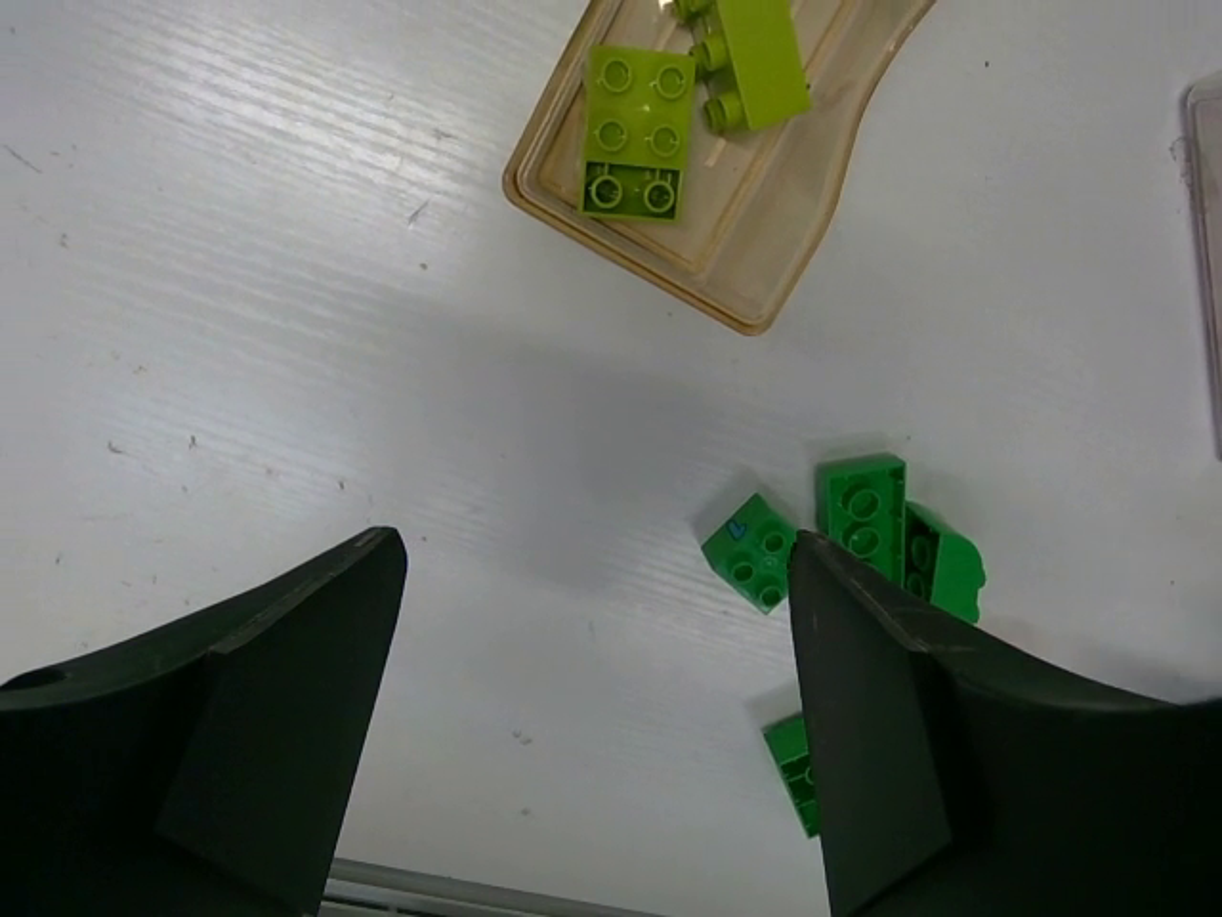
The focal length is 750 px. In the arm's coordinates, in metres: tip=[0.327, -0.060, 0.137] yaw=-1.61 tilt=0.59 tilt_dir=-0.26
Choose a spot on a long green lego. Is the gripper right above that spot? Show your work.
Long green lego: at (749, 56)
Where the gripper would land: (543, 405)
Offset right in the image ≈ 0.057 m
Offset up in the image ≈ 0.108 m
Image right, in the arm's axes = (cos(yaw), sin(yaw)) = (cos(-1.61), sin(-1.61)) = (-0.039, -0.999)
Image up, in the arm's axes = (-sin(yaw), cos(yaw)) = (0.999, -0.039)
Move = offset right · image right + offset up · image up = 0.057 · (-0.039, -0.999) + 0.108 · (0.999, -0.039) = (0.106, -0.061) m
Target = tip + move = (0.327, -0.060) + (0.106, -0.061) = (0.433, -0.121) m
Length of the move = √(0.106² + (-0.061)²) = 0.122 m
Lined up (within 0.02 m)? 0.122 ≥ 0.02, so no
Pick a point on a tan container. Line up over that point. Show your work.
Tan container: at (760, 191)
Where the gripper would land: (543, 405)
Offset right in the image ≈ 0.074 m
Offset up in the image ≈ 0.074 m
Image right, in the arm's axes = (cos(yaw), sin(yaw)) = (cos(-1.61), sin(-1.61)) = (-0.039, -0.999)
Image up, in the arm's axes = (-sin(yaw), cos(yaw)) = (0.999, -0.039)
Move = offset right · image right + offset up · image up = 0.074 · (-0.039, -0.999) + 0.074 · (0.999, -0.039) = (0.071, -0.077) m
Target = tip + move = (0.327, -0.060) + (0.071, -0.077) = (0.398, -0.137) m
Length of the move = √(0.071² + (-0.077)²) = 0.105 m
Already lined up (within 0.02 m)? 0.105 ≥ 0.02, so no
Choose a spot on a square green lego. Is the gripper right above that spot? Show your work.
Square green lego: at (860, 501)
Where the gripper would land: (543, 405)
Offset right in the image ≈ 0.120 m
Offset up in the image ≈ -0.038 m
Image right, in the arm's axes = (cos(yaw), sin(yaw)) = (cos(-1.61), sin(-1.61)) = (-0.039, -0.999)
Image up, in the arm's axes = (-sin(yaw), cos(yaw)) = (0.999, -0.039)
Move = offset right · image right + offset up · image up = 0.120 · (-0.039, -0.999) + (-0.038) · (0.999, -0.039) = (-0.043, -0.118) m
Target = tip + move = (0.327, -0.060) + (-0.043, -0.118) = (0.284, -0.178) m
Length of the move = √((-0.043)² + (-0.118)²) = 0.126 m
Lined up (within 0.02 m)? 0.126 ≥ 0.02, so no
